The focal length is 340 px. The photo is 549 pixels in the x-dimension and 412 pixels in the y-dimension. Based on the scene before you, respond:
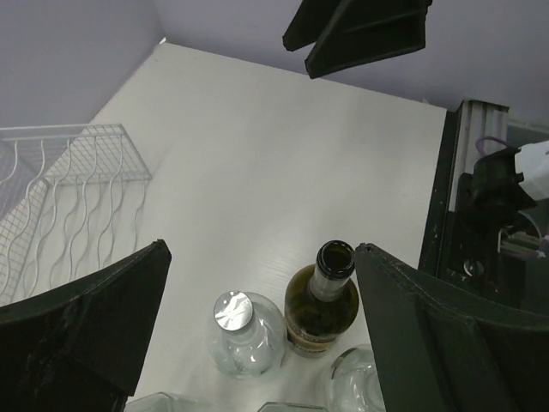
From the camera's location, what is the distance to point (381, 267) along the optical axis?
11.7cm

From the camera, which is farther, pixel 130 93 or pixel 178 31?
pixel 178 31

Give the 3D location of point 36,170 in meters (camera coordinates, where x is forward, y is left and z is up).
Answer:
(0.605, 0.438, 0.072)

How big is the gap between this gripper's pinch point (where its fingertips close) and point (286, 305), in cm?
20.0

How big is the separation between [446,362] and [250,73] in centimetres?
79.9

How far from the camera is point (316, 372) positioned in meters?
0.466

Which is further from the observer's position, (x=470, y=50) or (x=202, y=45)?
(x=202, y=45)

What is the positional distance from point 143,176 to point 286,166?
0.895 feet

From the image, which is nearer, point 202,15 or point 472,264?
point 472,264

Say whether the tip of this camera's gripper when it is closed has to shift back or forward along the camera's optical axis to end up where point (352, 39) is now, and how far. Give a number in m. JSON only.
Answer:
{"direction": "forward", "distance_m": 0.084}

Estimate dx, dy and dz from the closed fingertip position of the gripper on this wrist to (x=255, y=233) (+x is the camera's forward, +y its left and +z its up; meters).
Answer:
(0.425, 0.030, -0.020)

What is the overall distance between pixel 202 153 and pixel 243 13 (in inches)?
13.46

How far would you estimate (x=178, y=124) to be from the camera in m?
0.703

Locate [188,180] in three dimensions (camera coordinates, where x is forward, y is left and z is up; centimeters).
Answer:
(63.0, 16.6, 5.5)

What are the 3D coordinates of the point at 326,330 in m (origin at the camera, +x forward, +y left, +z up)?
(0.314, -0.047, -0.113)

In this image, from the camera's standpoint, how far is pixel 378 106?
0.722 meters

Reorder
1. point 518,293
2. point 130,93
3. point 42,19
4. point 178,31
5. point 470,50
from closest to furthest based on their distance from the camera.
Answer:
point 518,293
point 42,19
point 470,50
point 130,93
point 178,31

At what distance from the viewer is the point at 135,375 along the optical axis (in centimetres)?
11.6

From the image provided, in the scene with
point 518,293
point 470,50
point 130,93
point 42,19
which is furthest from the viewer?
point 130,93

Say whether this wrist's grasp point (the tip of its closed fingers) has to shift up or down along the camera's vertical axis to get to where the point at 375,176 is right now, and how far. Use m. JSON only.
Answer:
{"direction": "up", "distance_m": 0.082}

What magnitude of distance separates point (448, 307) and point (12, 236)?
70.0 centimetres

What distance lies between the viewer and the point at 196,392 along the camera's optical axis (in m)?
0.454

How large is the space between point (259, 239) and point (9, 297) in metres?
0.402

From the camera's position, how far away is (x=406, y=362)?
9.6 cm

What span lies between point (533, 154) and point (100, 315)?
52.2cm

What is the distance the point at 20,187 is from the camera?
1.945ft

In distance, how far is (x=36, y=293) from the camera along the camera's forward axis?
52.2 centimetres
